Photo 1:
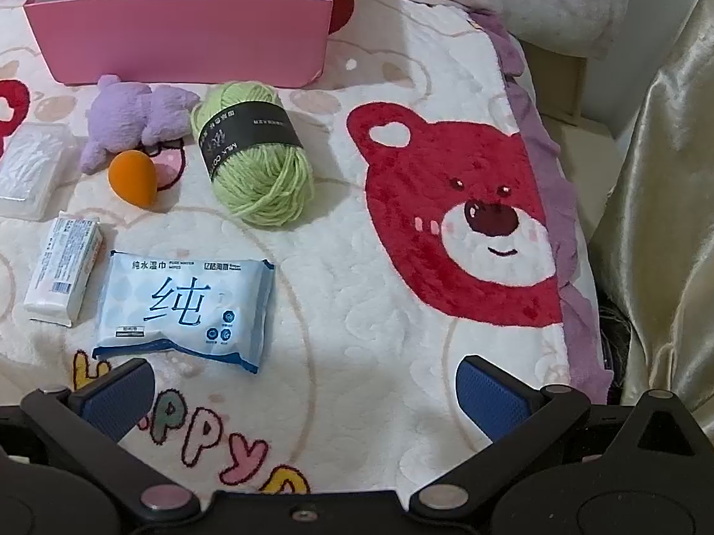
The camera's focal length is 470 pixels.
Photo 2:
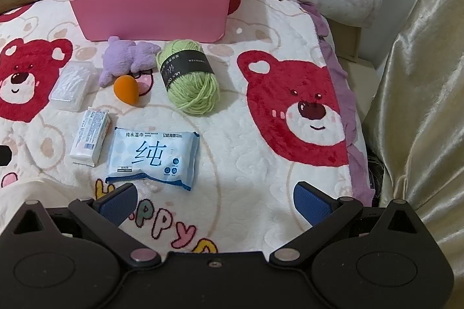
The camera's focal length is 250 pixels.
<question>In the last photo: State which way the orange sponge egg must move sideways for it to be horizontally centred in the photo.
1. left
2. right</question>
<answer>2</answer>
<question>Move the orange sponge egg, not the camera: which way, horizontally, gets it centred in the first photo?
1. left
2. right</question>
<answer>2</answer>
